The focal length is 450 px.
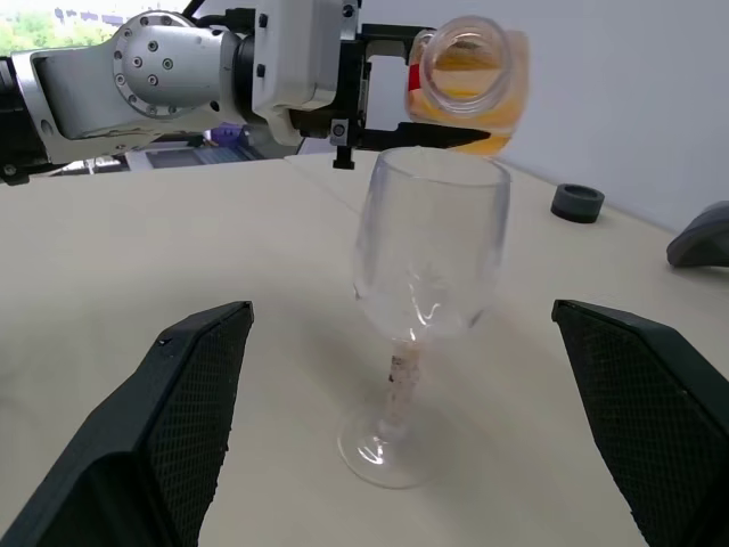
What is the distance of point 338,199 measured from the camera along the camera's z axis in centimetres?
60.3

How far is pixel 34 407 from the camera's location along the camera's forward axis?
0.270m

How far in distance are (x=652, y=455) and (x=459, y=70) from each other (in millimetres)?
183

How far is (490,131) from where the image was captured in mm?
219

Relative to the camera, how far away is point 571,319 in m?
0.097

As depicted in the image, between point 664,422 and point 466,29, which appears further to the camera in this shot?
point 466,29

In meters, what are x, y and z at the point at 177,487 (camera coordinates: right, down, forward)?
(-0.026, 0.031, 0.064)

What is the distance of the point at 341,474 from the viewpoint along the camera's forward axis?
0.811 ft

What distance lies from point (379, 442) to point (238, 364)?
0.195 m

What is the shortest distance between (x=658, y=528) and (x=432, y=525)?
0.599 ft

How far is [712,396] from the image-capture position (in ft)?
0.204

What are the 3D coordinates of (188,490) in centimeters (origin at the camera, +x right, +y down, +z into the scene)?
(-2.5, 3.3, 6.7)

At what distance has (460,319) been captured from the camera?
199 millimetres

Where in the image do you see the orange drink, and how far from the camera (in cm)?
[463, 105], 20.9 cm

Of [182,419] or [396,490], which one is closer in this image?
[182,419]

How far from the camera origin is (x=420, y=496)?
9.45 inches

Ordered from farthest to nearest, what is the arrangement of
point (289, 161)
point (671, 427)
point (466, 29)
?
point (289, 161)
point (466, 29)
point (671, 427)

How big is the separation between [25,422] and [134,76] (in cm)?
20.8
